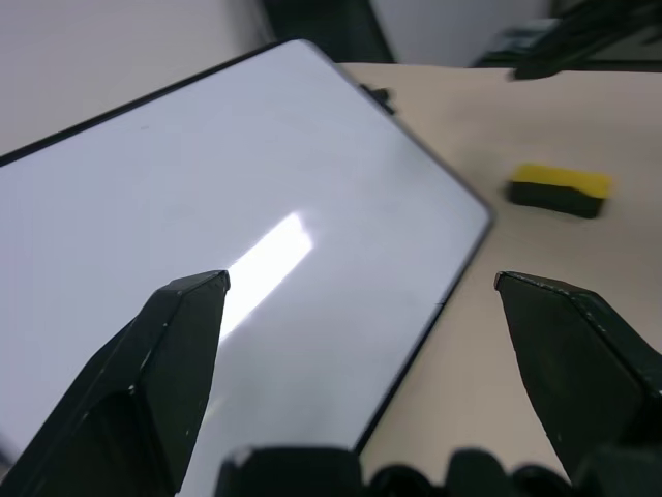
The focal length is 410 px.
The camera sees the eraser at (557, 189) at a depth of 307 millimeters.
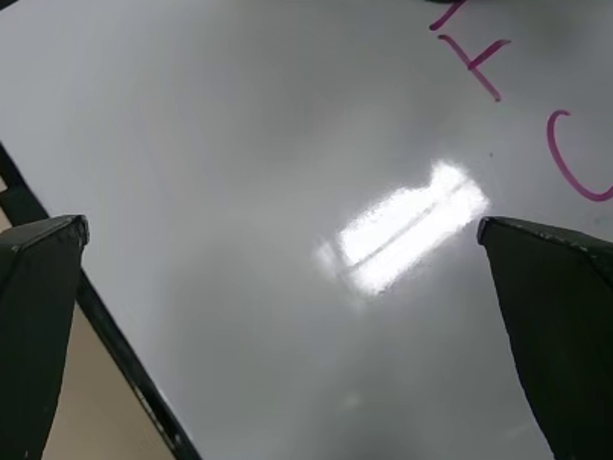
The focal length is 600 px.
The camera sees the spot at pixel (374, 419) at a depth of 148 millimeters.
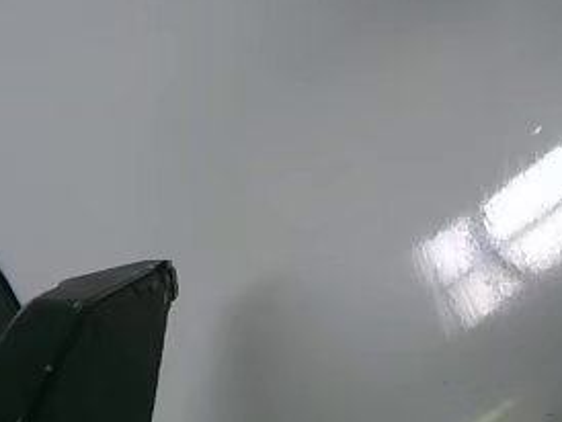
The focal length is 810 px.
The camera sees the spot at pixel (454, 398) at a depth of 126 millimeters.
